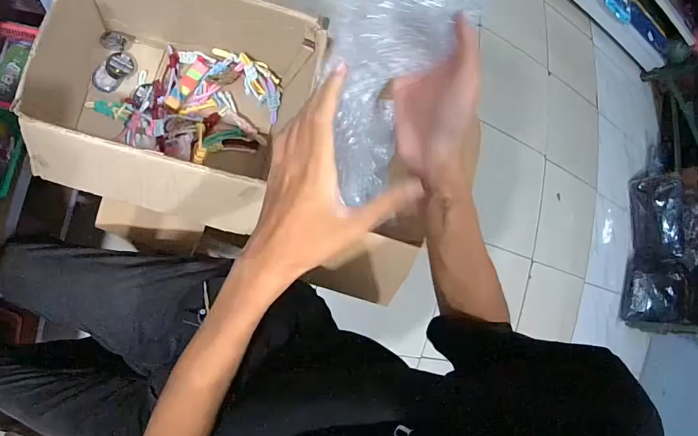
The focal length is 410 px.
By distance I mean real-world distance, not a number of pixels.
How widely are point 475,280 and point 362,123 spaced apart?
7.05 inches

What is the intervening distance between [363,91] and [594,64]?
1888mm

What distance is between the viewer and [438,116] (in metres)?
0.309

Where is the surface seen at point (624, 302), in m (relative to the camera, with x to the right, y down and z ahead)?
(1.386, 0.434, 1.637)

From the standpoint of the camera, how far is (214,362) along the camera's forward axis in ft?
0.995

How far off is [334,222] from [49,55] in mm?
410

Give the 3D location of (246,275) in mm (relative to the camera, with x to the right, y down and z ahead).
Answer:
(-79, 45, 308)

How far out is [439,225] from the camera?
35.2cm

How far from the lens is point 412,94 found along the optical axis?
32.8cm

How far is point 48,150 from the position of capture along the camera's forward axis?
0.374m

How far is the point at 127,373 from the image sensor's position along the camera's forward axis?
1.544 feet

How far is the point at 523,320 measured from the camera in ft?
4.542

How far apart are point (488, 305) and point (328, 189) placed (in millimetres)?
209

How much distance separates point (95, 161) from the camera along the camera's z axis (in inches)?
15.69

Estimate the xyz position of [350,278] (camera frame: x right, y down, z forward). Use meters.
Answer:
(0.004, 0.090, 0.607)

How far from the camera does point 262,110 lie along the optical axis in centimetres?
61.7

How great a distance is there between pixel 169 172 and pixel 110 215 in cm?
21.5
